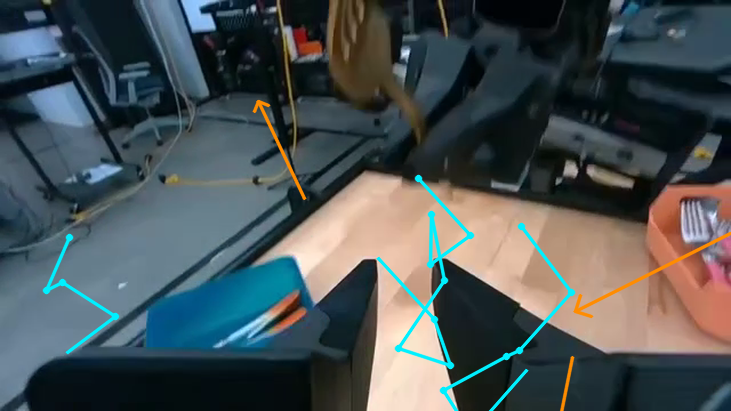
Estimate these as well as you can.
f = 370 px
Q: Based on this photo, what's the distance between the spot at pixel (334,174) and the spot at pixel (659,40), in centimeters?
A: Approximately 213.1cm
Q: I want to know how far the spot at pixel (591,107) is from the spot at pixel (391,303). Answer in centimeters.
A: Approximately 37.7cm
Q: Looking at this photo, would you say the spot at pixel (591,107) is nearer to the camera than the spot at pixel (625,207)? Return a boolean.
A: True
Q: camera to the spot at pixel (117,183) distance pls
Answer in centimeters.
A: Approximately 313.4cm
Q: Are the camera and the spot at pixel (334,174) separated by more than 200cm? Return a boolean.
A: True
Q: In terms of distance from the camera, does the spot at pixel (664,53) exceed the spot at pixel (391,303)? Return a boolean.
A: True
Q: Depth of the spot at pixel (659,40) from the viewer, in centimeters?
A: Approximately 86.3cm
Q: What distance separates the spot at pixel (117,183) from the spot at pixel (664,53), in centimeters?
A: Approximately 364.8cm
